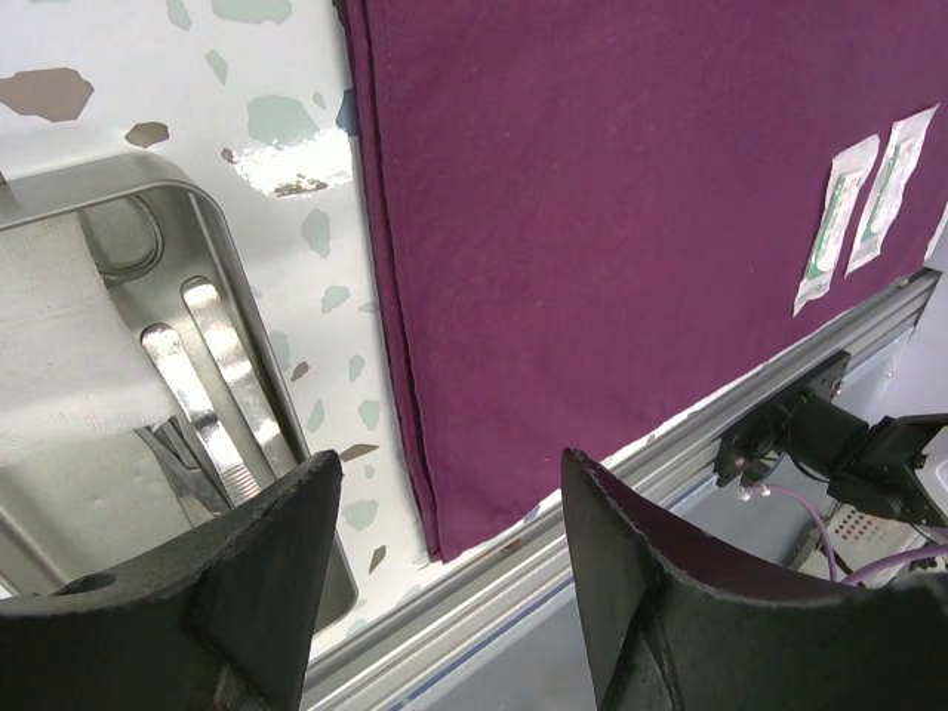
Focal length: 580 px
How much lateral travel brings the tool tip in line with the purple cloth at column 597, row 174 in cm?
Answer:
6.0 to the right
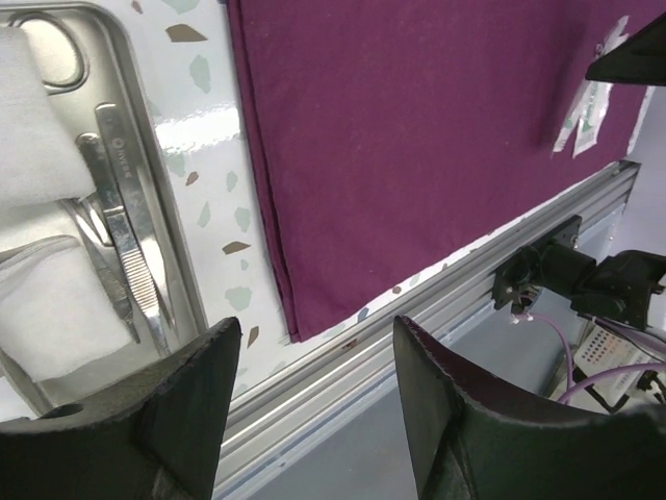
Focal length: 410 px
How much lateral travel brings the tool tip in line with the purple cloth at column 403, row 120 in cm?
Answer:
5.5 to the right
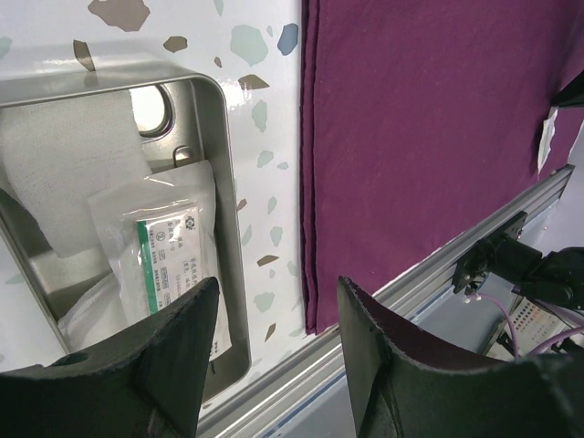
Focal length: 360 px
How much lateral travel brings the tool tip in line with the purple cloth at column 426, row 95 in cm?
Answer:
10.9 to the right
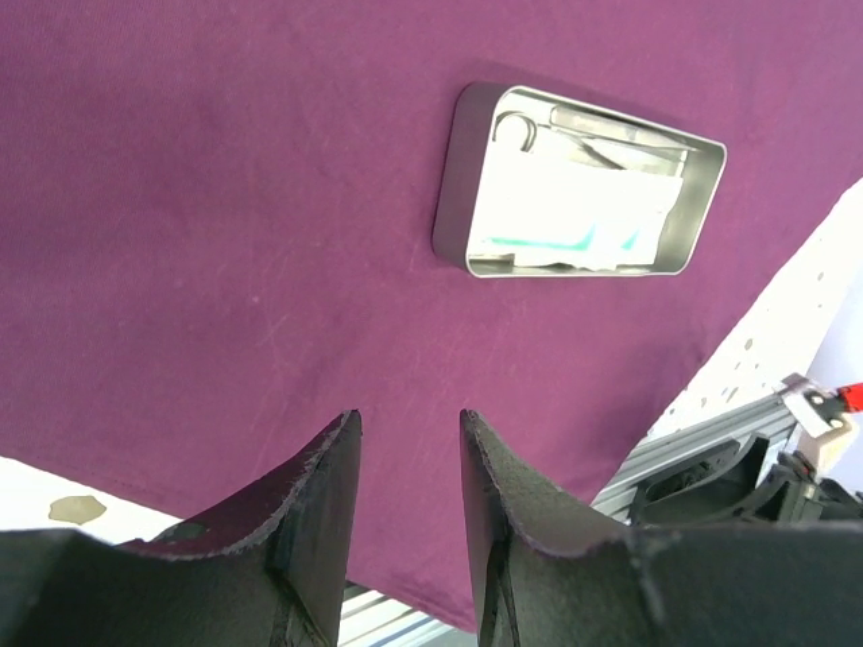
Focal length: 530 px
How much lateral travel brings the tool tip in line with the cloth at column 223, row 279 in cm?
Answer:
8.0 to the left
